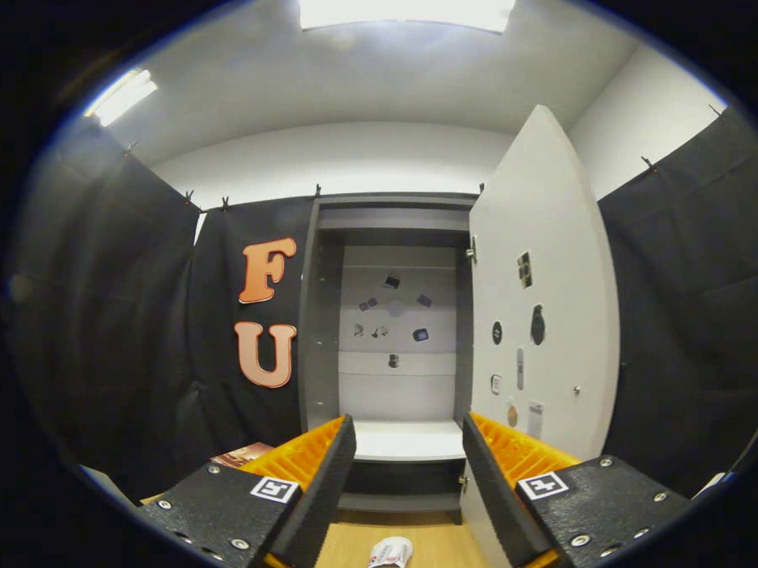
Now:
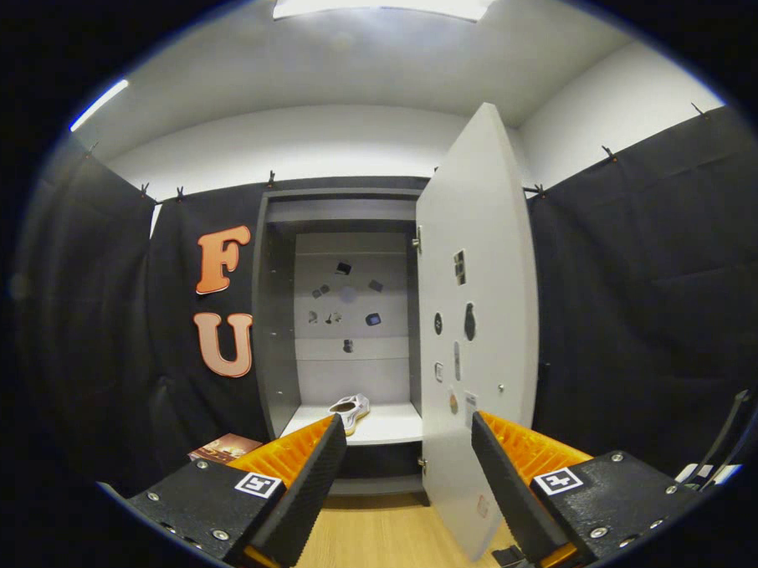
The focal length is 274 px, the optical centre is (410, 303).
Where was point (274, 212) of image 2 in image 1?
[325, 219]
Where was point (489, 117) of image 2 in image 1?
[545, 118]
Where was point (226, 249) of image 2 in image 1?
[271, 260]
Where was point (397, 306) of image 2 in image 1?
[446, 322]
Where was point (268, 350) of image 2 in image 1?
[311, 360]
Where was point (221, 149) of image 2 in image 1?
[264, 163]
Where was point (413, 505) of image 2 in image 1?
[445, 524]
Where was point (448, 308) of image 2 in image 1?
[510, 315]
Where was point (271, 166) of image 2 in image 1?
[317, 179]
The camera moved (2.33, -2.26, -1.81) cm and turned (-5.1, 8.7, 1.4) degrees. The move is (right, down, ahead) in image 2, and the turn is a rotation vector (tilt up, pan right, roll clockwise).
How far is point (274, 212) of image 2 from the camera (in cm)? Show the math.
Match in image 1: (325, 219)
Lens distortion: too large to triangulate
Depth by eye ≈ 51.5 cm
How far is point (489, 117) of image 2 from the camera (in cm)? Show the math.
Match in image 1: (545, 118)
Lens distortion: too large to triangulate
Depth by eye ≈ 20.8 cm
